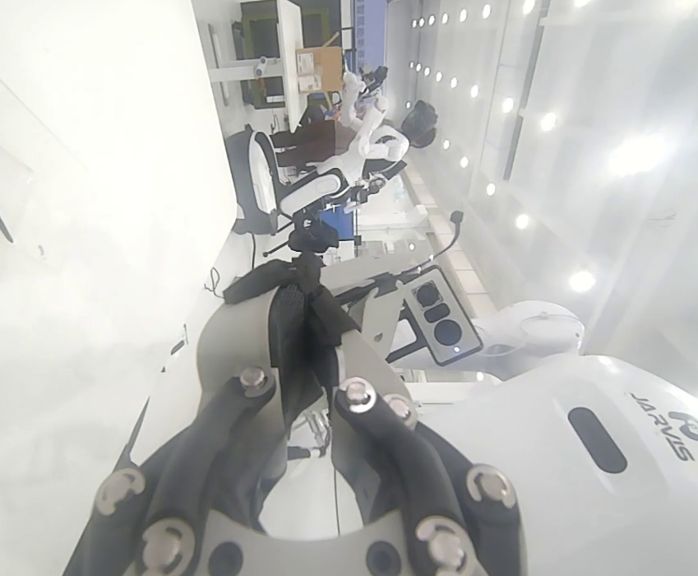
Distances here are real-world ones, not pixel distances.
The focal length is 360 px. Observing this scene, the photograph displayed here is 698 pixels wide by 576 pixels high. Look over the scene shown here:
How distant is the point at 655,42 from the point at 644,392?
5.032 metres

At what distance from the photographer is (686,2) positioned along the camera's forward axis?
3675 mm

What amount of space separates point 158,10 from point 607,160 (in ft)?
16.783

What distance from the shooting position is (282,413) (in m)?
0.097

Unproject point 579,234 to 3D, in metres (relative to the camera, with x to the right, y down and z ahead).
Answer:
(2.761, -0.632, 4.793)

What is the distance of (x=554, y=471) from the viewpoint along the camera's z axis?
0.375 meters

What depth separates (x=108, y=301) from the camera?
1.145ft

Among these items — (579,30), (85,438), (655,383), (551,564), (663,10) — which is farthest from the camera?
(579,30)

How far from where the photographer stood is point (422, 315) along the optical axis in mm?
262

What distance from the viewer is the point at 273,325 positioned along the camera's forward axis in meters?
0.112

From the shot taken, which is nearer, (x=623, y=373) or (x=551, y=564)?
(x=551, y=564)

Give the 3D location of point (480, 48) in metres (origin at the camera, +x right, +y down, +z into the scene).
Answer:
(2.010, -3.731, 6.119)

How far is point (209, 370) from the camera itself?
11.0 cm

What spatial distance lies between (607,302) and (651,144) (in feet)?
5.494

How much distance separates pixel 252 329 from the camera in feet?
0.363

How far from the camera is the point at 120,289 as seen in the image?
368mm

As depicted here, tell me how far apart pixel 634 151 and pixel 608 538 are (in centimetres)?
497.3

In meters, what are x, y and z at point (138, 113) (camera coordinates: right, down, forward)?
(-0.257, -0.210, 0.428)

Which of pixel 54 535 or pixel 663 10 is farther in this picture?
pixel 663 10

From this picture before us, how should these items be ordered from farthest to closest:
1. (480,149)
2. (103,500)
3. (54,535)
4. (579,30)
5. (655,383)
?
(480,149)
(579,30)
(655,383)
(54,535)
(103,500)

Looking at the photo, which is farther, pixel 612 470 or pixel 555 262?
pixel 555 262

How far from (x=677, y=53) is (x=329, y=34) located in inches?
130.16

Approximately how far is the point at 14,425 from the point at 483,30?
7.489 metres
